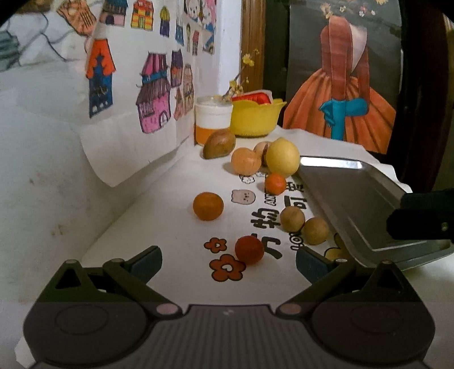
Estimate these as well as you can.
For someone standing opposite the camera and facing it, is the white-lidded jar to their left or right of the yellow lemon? right
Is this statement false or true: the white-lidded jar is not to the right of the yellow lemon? true
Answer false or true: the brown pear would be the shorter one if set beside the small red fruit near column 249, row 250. false
